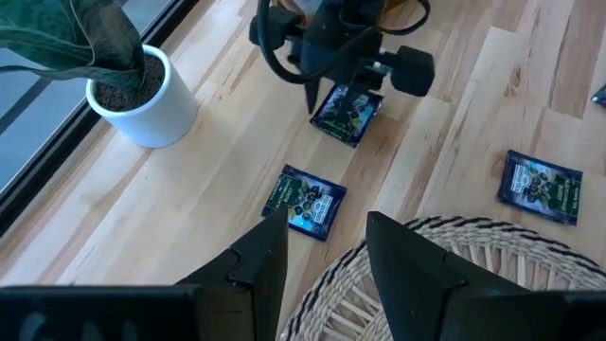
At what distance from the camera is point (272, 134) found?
0.376 m

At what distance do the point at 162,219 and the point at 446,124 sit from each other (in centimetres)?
34.9

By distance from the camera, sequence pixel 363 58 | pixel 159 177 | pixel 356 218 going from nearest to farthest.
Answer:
pixel 363 58 < pixel 356 218 < pixel 159 177

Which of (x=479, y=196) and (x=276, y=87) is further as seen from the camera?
(x=276, y=87)

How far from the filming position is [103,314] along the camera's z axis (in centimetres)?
3.5

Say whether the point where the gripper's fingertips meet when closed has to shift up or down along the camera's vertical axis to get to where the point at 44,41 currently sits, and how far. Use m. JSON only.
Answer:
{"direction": "up", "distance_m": 0.116}

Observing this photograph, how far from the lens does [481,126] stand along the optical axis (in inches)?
14.25

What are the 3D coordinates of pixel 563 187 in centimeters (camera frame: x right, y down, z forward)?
(27.7, 1.5, 32.5)

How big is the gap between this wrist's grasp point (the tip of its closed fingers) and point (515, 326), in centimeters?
6.9

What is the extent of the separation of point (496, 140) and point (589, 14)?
247 millimetres

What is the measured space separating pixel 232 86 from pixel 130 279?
0.259 m

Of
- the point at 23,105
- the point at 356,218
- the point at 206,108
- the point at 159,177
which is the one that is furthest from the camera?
the point at 23,105

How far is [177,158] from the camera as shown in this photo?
1.219ft

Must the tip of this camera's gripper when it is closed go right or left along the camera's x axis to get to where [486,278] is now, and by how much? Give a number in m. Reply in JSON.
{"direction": "right", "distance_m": 0.027}

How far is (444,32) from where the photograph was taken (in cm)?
41.8

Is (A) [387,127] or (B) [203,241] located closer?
(B) [203,241]

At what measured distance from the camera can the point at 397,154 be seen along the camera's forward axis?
1.167ft

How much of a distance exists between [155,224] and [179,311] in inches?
13.63

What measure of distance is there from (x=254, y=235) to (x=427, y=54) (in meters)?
0.319

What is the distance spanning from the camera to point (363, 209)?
13.17 inches

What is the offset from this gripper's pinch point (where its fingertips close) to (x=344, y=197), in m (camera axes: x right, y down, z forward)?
(0.033, 0.008, 0.232)

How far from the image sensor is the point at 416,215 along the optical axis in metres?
0.328

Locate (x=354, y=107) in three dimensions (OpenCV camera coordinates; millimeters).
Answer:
(59, -79, 367)

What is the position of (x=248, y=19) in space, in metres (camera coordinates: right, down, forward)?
(-0.083, -0.227, 0.451)

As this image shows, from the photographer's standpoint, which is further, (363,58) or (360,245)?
(360,245)

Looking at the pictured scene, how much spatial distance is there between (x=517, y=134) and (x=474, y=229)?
13.4cm

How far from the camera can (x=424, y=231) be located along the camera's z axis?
12.35 inches
